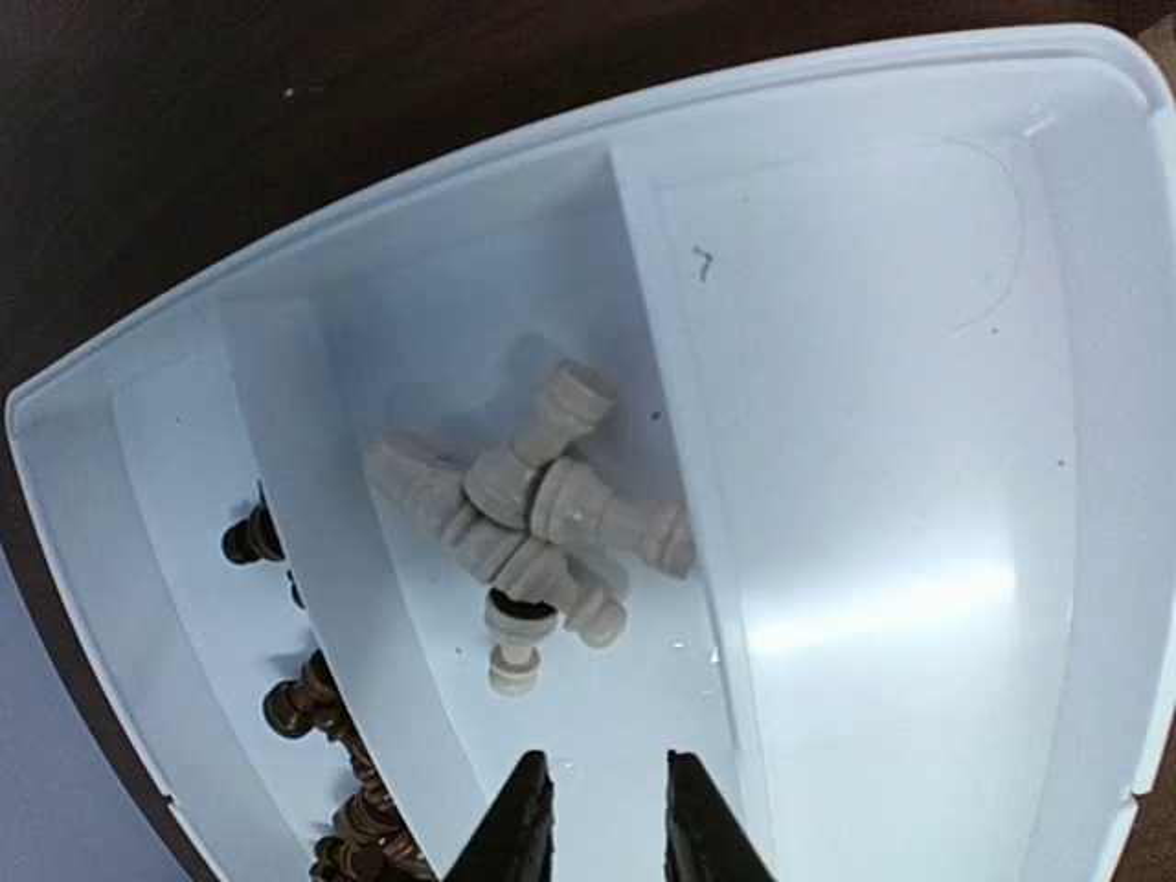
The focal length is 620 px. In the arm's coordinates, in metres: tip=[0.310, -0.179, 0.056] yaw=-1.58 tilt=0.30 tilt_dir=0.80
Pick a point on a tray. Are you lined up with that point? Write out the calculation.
Tray: at (1103, 368)
Spot straight below the gripper: (653, 655)
Error right in the picture ≈ 0.084 m
Error up in the picture ≈ 0.070 m
Picture right, in the arm's axes = (cos(yaw), sin(yaw)) = (cos(-1.58), sin(-1.58)) = (-0.009, -1.000)
Picture up, in the arm's axes = (-sin(yaw), cos(yaw)) = (1.000, -0.009)
Move = error right · picture right + error up · picture up = 0.084 · (-0.009, -1.000) + 0.070 · (1.000, -0.009) = (0.069, -0.085) m
New position = tip + move = (0.310, -0.179) + (0.069, -0.085) = (0.379, -0.264) m
Length of the move = √(0.069² + (-0.085)²) = 0.109 m
Lined up (within 0.02 m)? 0.109 ≥ 0.02, so no
